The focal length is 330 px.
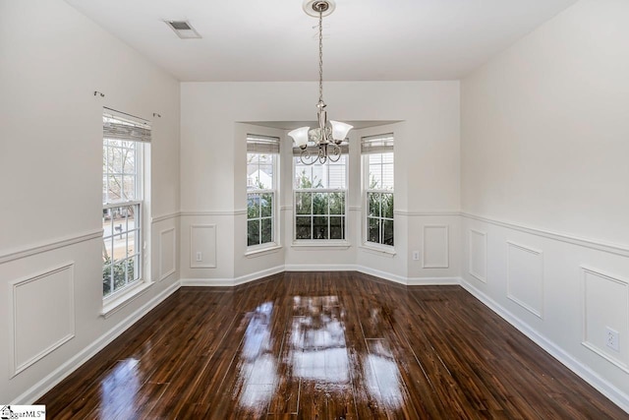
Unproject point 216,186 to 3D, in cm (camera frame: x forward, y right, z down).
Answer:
(431, -129, -31)

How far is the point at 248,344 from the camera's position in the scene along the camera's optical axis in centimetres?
275

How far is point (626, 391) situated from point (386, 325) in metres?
1.66

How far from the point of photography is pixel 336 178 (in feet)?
16.6

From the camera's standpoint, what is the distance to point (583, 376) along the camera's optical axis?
2.29 m

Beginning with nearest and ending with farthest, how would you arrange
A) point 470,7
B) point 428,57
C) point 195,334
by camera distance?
point 470,7
point 195,334
point 428,57

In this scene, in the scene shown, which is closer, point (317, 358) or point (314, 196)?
point (317, 358)

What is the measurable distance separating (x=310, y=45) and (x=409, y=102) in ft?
5.63

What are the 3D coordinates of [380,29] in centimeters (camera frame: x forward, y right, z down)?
(280, 57, -155)

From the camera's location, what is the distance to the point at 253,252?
460 cm

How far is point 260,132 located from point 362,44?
1.96 metres

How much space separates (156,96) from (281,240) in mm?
2511

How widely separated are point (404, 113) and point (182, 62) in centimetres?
274

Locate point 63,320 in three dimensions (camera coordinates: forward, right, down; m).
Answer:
(2.33, -1.79, 0.78)

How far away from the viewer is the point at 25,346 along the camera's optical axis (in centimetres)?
201

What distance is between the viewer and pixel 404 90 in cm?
426

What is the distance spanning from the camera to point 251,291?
4113 mm

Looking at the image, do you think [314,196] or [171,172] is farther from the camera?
[314,196]

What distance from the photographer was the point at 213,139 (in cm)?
429

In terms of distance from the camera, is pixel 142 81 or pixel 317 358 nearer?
pixel 317 358

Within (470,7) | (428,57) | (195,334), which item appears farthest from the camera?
(428,57)

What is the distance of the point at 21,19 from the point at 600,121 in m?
3.76

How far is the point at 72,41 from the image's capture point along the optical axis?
2.39 meters
